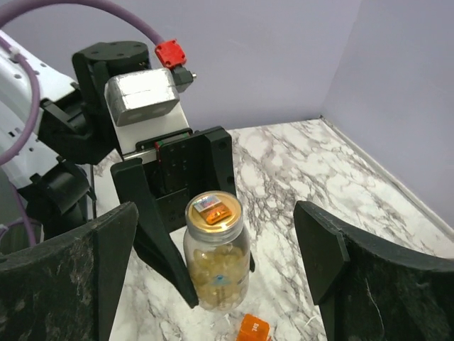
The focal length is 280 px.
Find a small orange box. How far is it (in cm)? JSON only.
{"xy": [254, 329], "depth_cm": 40.1}
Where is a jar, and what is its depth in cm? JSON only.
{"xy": [216, 244], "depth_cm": 18.3}
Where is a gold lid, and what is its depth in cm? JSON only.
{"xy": [194, 219], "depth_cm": 18.4}
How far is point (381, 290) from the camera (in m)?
0.07
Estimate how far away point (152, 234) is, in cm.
21.2
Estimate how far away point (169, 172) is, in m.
0.23
